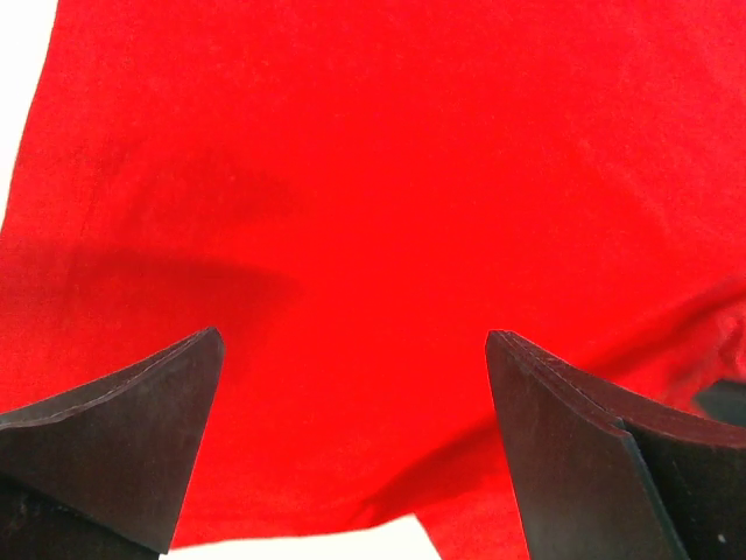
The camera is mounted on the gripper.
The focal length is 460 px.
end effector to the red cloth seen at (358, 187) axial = 82 millimetres
